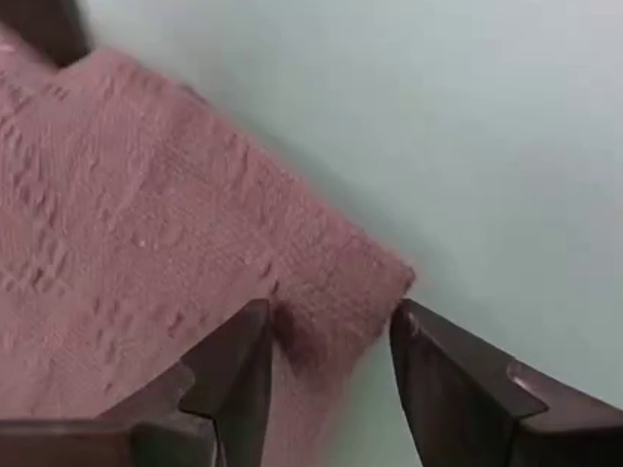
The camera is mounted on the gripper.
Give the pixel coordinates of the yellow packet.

No yellow packet in view, so I can't say.

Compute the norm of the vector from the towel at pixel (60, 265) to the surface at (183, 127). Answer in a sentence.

As the crow flies, the towel at pixel (60, 265) to the surface at (183, 127) is 5.2 centimetres.

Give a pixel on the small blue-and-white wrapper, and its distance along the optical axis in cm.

I can't find the small blue-and-white wrapper in this picture.

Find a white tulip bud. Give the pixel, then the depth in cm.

I can't see the white tulip bud here.

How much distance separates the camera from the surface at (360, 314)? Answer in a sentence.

Seen from the camera, the surface at (360, 314) lies at a depth of 11.4 centimetres.

